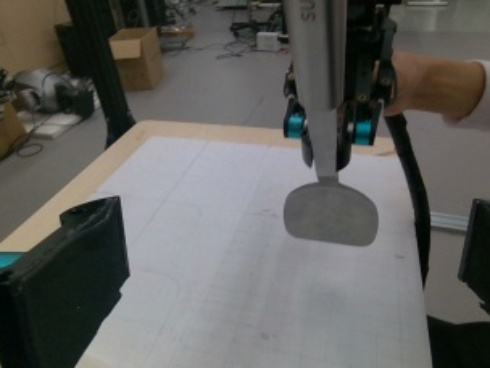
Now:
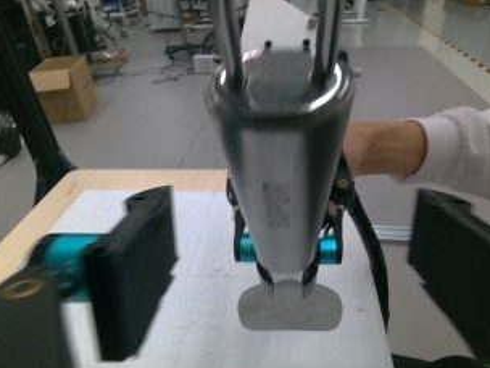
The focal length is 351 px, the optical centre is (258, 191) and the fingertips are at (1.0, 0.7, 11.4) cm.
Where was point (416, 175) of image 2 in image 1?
[470, 117]
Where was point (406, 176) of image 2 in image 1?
[459, 119]
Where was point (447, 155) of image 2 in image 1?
out of view
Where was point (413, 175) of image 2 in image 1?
[466, 116]
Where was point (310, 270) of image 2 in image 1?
[342, 153]
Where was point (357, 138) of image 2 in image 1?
[412, 64]
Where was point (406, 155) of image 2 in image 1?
[462, 94]
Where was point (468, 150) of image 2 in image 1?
out of view
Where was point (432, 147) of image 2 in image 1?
out of view
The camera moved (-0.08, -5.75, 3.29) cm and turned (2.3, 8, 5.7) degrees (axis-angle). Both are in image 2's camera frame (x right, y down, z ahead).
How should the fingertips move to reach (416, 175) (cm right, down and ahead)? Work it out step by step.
Same point in image 1: (470, 117)
Lens distortion: small
Corrected for the turn = (470, 117) rotated by (-2.3, -8, -5.7) degrees = (400, 119)
Shift in y = 119 − 175 = -56 px
Pixels from centre = 119 − 191 = -72 px
Depth = (focal length × move down − pixels from centre × move ahead) / shift = (351 × (-5.75) − (-72) × 3.29) / (-56) = (-2018.25 − (-236.88)) / (-56) = -1781.37 / (-56) = 31.8 cm
Right of the camera = (x − centre x) × depth / focal length = (416 − 258) × 31.8 / 351 = 14.3 cm
Down from the camera = (y − centre y) × depth / focal length = (175 − 191) × 31.8 / 351 = -1.4 cm
Offset = (right, down, depth) − fingertips = (14.3, -1.4, 31.8) − (1.0, 0.7, 11.4) = (13.3, -2.1, 20.4) cm
Between the fingers? no
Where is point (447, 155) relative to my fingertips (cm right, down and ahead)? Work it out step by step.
Same point in image 1: out of view, so can't triangulate
Depth ≈ 30.9 cm
Right of the camera ≈ 16.8 cm
Down from the camera ≈ -3.2 cm
Offset = (right, down, depth) − fingertips = (16.8, -3.2, 30.9) − (1.0, 0.7, 11.4) = (15.8, -3.9, 19.5) cm
Between the fingers? no
